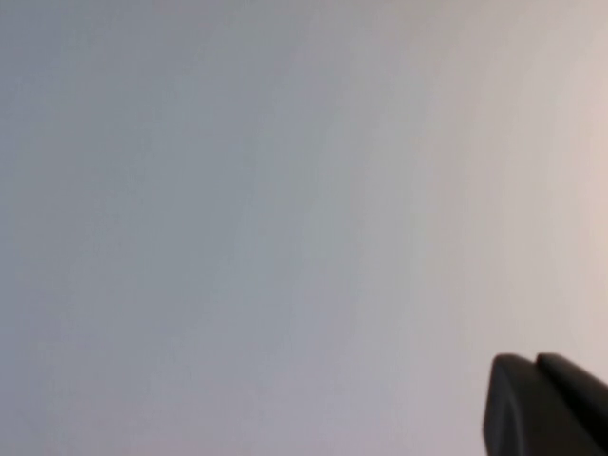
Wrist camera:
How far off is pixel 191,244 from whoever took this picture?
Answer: Around 43.7 cm.
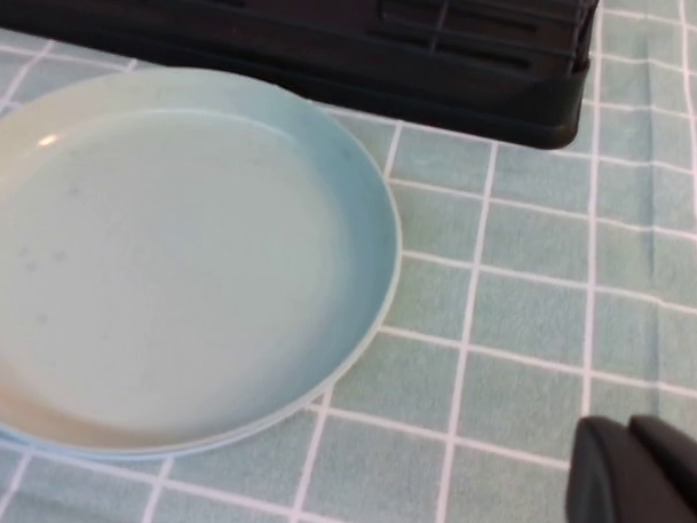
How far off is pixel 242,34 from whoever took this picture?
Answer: Around 38.0 cm.
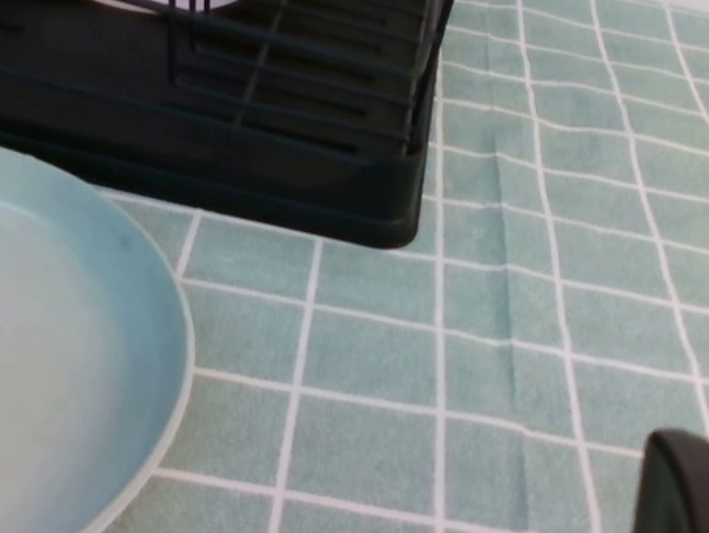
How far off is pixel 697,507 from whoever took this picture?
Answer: Around 9.5 cm.
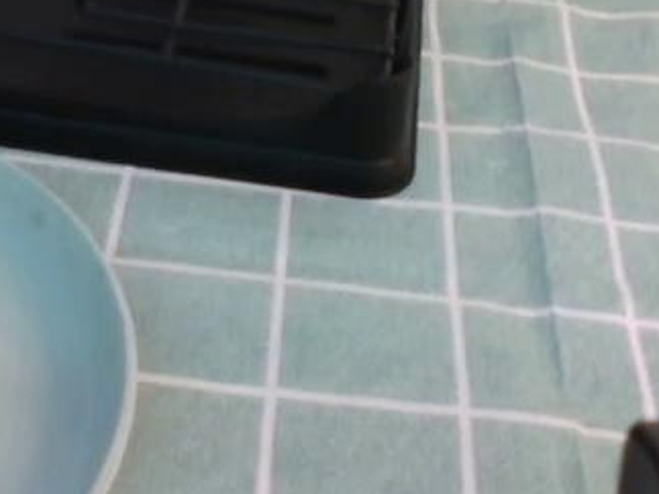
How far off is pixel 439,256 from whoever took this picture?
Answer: Around 37.2 cm.
